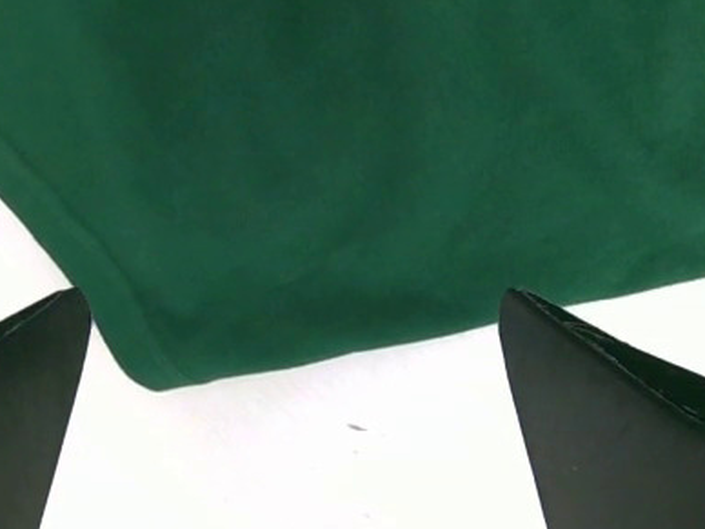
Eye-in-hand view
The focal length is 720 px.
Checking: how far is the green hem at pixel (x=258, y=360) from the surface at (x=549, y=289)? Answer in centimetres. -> approx. 11.0 centimeters
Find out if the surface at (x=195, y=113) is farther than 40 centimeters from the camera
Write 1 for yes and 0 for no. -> 0
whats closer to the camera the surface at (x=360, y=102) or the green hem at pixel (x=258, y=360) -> the surface at (x=360, y=102)
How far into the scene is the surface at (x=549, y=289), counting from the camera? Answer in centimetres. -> approx. 23.6 centimeters
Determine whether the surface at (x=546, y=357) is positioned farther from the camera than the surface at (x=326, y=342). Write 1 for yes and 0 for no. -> 0
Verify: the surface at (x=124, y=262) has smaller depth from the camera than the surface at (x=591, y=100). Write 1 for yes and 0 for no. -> 0
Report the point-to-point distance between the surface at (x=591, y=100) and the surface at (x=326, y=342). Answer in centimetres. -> approx. 12.3 centimeters
